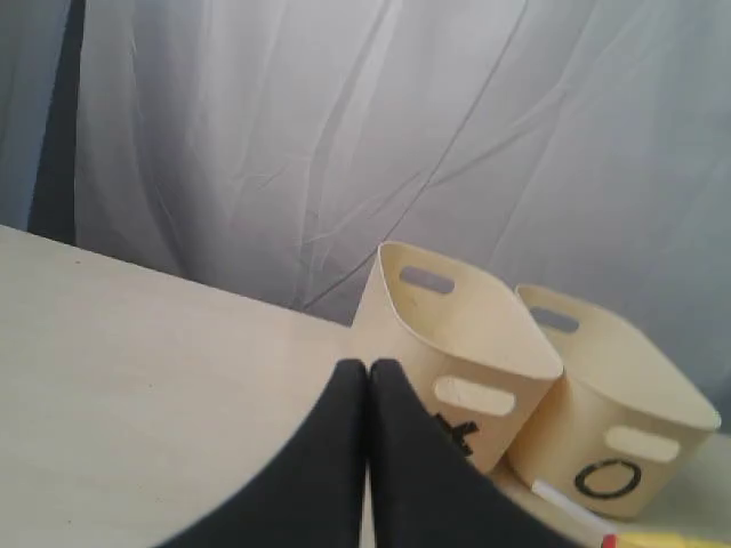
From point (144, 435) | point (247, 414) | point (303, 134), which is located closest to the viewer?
point (144, 435)

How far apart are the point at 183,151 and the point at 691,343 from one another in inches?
34.49

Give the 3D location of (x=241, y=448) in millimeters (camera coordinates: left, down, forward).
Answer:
(108, 177, 498)

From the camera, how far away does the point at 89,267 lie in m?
0.666

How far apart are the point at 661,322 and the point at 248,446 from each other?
72.2 cm

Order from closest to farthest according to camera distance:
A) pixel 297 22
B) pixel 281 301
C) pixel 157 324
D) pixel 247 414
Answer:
pixel 247 414 < pixel 157 324 < pixel 297 22 < pixel 281 301

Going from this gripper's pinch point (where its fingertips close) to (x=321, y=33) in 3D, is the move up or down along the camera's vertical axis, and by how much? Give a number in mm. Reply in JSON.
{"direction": "up", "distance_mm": 312}

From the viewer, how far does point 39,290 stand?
594 millimetres

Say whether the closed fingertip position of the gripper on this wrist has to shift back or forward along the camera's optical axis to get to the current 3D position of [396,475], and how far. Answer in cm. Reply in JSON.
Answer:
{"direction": "back", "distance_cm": 4.5}

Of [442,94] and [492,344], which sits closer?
[492,344]

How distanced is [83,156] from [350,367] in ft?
3.102

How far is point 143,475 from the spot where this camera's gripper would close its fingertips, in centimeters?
38.6

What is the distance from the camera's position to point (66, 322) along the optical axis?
22.17 inches

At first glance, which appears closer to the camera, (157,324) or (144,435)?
(144,435)

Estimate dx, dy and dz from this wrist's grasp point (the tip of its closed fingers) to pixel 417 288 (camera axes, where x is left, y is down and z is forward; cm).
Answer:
(-6.8, 2.1, 61.1)

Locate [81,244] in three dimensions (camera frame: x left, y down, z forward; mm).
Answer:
(500, -5, 1005)

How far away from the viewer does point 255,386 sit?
1.907ft

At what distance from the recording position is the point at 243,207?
861 millimetres

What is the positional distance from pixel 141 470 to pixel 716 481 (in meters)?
0.746

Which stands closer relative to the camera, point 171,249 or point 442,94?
point 442,94

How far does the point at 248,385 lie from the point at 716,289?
73.3cm

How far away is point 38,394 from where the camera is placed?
18.44 inches

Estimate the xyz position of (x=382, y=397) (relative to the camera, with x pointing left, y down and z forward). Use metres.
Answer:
(-0.003, 0.026, 0.097)

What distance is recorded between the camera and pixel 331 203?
2.753 feet

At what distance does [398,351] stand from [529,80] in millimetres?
434

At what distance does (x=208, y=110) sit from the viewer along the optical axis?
0.810m

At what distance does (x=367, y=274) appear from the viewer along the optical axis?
888 mm
